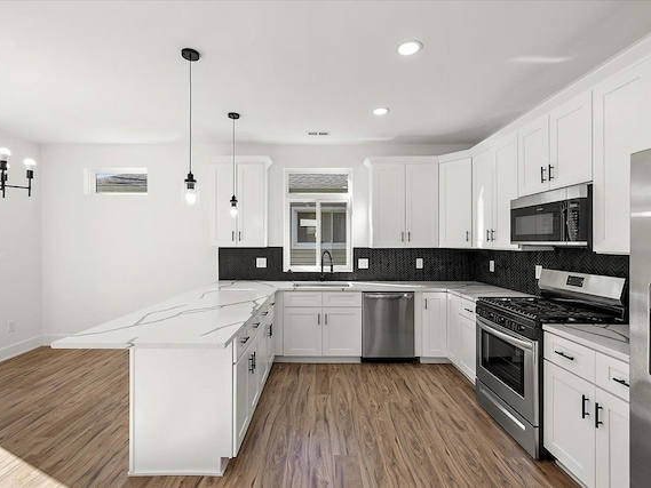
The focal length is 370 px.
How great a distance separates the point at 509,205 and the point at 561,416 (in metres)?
1.77

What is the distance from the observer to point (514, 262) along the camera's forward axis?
12.8 ft

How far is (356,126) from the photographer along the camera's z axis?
4008 mm

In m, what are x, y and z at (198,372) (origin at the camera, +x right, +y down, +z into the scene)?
(-0.75, 0.75, 2.16)

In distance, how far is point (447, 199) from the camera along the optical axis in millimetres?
4325

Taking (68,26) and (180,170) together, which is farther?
(180,170)

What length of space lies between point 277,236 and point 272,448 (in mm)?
2784

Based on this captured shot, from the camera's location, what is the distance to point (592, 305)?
2646mm

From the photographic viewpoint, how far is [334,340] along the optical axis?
4236 mm

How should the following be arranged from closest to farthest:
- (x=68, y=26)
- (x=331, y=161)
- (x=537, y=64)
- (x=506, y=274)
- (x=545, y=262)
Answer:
(x=68, y=26) < (x=537, y=64) < (x=545, y=262) < (x=506, y=274) < (x=331, y=161)

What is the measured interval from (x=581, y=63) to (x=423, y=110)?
4.18 feet

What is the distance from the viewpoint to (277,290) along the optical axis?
4.20 meters

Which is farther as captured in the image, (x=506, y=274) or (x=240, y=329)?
(x=506, y=274)

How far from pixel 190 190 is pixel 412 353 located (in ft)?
9.86

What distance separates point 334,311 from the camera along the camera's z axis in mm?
4240

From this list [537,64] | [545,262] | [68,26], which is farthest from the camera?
[545,262]

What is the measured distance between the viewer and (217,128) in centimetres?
410

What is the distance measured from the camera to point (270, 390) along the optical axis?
3455 mm

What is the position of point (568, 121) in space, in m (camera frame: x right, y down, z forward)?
(1.66, -0.84, 2.55)

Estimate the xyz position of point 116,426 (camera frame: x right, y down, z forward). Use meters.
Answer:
(-1.59, 1.39, 2.79)

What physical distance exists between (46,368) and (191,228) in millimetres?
2203

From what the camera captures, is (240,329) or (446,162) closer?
(240,329)

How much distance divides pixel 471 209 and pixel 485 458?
248 centimetres
